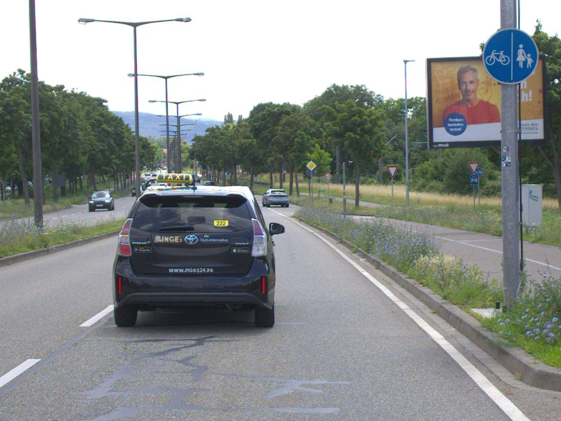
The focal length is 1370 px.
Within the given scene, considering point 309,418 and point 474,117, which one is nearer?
point 309,418

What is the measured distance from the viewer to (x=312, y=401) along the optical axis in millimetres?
10060

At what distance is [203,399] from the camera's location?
10.1 meters

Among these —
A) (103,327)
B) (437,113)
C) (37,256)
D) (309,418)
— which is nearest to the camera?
(309,418)

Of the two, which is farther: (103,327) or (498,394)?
(103,327)

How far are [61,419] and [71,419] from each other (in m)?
0.09

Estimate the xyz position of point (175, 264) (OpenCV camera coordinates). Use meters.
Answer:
(-1.04, 0.54, 13.71)

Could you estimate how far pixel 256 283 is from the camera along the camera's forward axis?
44.7 ft

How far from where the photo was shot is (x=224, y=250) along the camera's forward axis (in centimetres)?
1360

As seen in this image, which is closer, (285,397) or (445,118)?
(285,397)

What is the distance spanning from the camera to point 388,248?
2797 centimetres

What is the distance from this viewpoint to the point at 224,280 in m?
13.7

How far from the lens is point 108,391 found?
1050 cm

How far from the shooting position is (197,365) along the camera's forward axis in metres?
12.1

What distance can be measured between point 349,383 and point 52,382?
2.38m

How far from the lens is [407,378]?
36.9ft

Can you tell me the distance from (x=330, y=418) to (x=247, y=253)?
14.2 ft

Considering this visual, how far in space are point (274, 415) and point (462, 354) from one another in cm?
397

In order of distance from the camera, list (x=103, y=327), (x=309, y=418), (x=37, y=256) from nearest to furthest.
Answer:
(x=309, y=418) < (x=103, y=327) < (x=37, y=256)

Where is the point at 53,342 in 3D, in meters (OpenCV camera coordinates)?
(-2.29, 1.33, 13.89)

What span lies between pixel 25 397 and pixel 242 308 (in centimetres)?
375

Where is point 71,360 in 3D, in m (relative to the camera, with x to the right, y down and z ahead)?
(-1.88, 1.34, 12.33)

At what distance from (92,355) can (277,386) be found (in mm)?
2491
